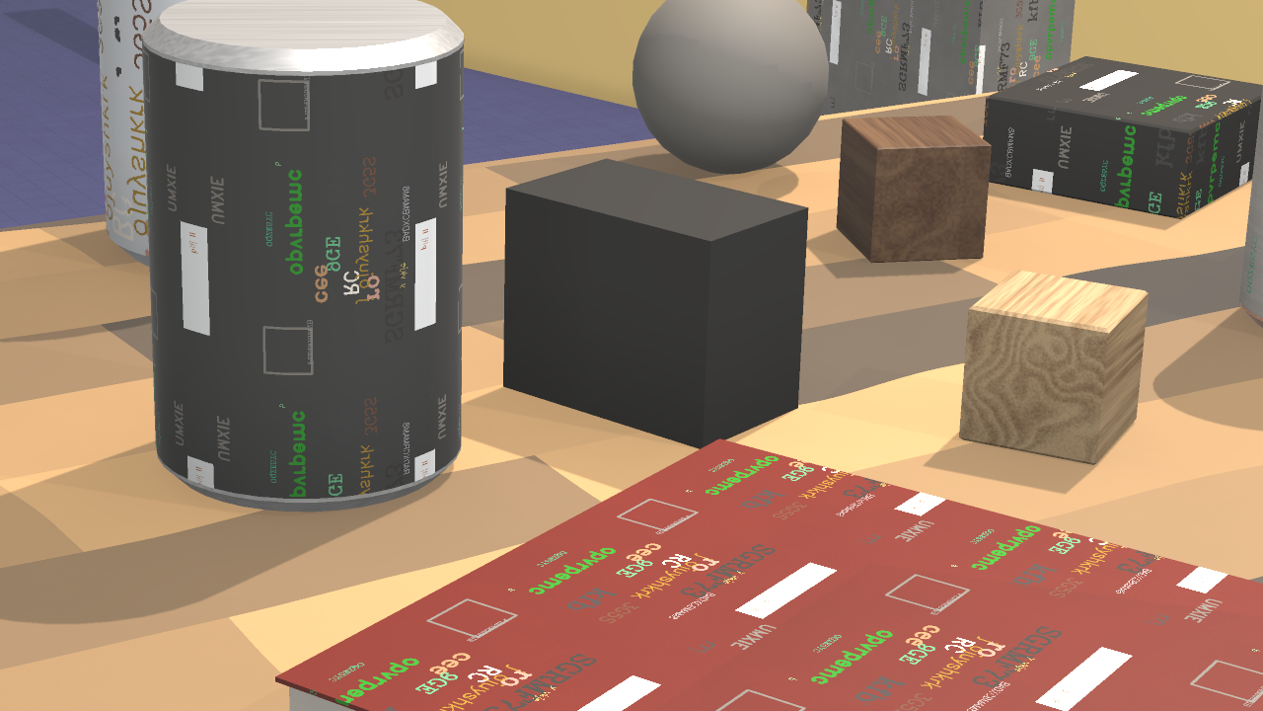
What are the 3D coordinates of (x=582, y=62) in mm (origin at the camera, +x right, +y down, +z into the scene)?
(-73, -438, 3965)

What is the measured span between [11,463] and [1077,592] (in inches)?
10.44

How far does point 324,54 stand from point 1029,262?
30.7cm

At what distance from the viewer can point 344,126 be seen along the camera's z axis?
0.585 metres

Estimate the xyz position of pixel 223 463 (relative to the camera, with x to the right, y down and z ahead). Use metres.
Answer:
(-0.095, 0.025, 0.613)

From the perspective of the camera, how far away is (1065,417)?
65.9cm

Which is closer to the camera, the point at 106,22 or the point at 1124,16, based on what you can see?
the point at 106,22

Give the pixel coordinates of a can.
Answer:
(305, 248)

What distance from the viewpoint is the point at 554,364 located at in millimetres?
688

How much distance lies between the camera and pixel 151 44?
0.597 meters

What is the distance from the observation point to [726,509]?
1.851 feet

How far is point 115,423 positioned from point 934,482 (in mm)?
206

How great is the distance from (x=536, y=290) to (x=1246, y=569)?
196mm

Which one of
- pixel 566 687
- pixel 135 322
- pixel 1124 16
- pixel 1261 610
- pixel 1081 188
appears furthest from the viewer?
pixel 1124 16

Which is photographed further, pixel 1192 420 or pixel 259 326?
pixel 1192 420

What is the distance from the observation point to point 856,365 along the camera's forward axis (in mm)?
725

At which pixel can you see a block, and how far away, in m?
(654, 300), 0.660 m

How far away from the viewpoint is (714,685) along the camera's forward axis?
1.592ft

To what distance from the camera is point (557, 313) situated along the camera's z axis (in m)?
0.682
